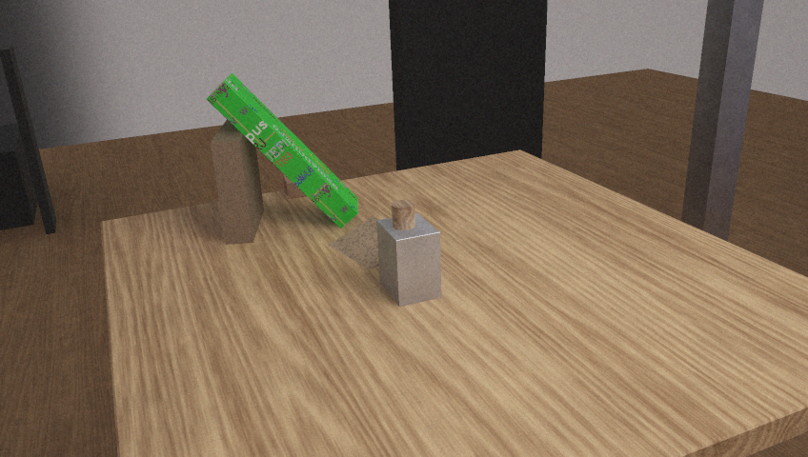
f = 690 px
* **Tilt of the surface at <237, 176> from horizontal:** 90 deg
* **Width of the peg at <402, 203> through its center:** 0.024 m
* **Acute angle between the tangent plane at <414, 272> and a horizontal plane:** 90 deg
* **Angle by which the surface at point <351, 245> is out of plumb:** 73 deg
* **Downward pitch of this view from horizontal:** 23 deg
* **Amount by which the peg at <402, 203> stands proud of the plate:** 0.025 m
